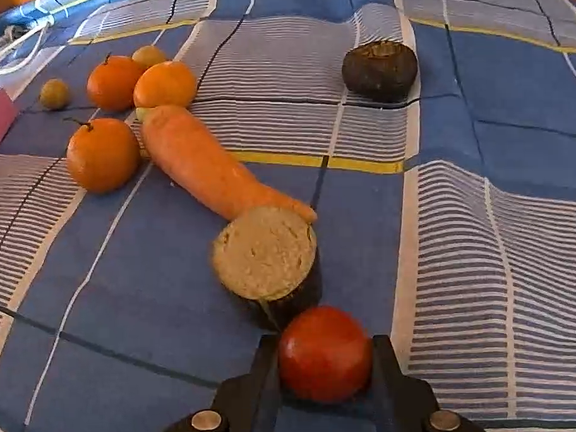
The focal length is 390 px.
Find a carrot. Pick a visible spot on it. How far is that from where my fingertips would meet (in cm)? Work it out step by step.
Where the fingertips would meet: at (326, 350), depth ≈ 12.9 cm
Carrot: at (212, 168), depth ≈ 15.7 cm
Forward = object depth − fingertip depth = 15.7 − 12.9 = 2.8 cm
Right of the fingertips ≈ -4.8 cm
Down from the fingertips ≈ -6.8 cm
Total distance = √(forward² + right² + down²) = √(2.8² + (-4.8)² + (-6.8)²) = 8.8 cm
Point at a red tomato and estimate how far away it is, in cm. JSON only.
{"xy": [325, 352], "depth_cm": 10.6}
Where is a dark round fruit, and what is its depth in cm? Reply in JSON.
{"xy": [379, 71], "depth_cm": 19.2}
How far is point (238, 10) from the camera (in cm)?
27.8
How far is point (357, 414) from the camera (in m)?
0.113
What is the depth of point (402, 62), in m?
0.192
